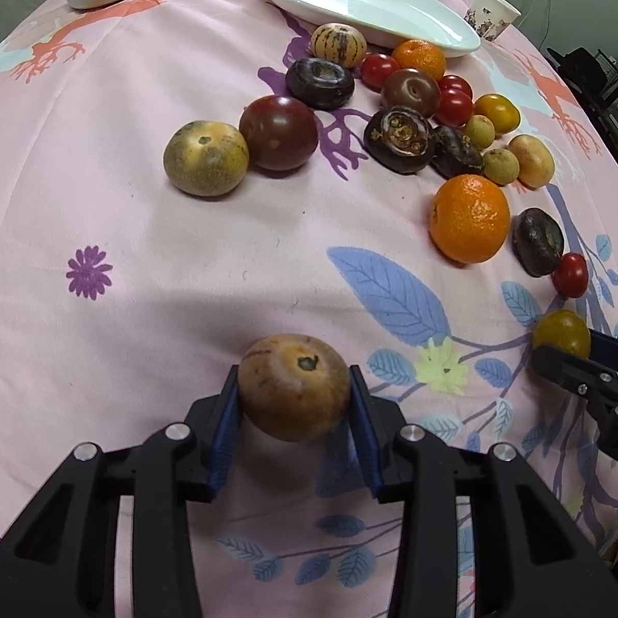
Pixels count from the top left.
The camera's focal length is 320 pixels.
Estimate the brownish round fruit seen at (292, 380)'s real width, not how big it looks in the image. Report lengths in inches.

approx. 1.5 inches

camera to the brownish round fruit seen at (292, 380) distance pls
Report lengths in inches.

approx. 3.9 inches

